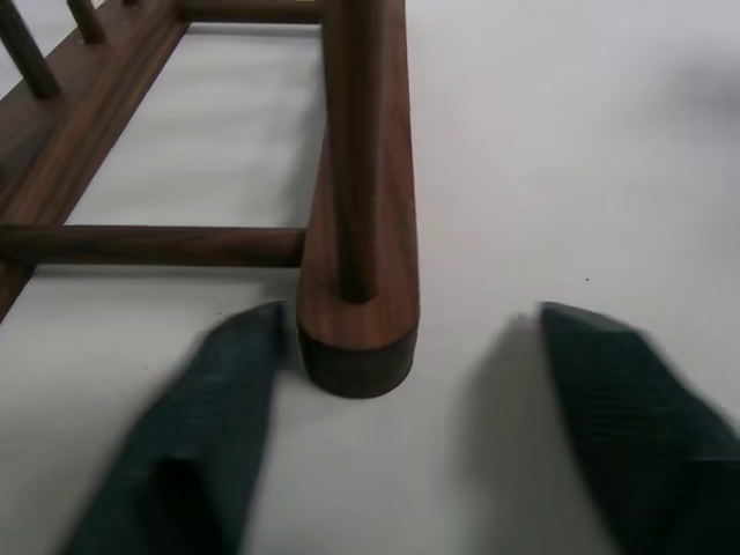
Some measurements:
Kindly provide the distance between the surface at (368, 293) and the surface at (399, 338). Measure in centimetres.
1.0 cm

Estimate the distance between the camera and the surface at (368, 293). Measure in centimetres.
8.3 cm

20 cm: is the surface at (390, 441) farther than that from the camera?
no

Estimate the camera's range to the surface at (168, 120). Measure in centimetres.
15.3 cm

